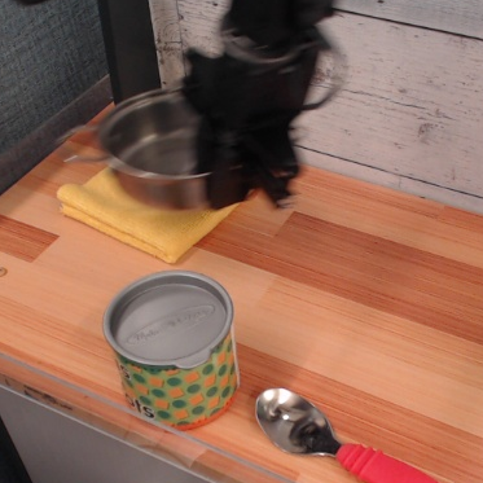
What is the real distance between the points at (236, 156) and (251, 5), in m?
0.081
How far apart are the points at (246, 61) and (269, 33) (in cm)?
1.8
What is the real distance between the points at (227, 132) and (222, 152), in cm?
1.4
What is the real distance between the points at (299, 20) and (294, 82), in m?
0.049
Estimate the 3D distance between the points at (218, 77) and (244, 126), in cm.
2.8
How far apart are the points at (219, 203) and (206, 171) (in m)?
0.022
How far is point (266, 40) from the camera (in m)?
0.369
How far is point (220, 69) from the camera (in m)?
0.400
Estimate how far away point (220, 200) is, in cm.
44.6
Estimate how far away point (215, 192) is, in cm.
44.6
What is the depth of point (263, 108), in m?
0.407
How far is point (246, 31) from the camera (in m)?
0.373
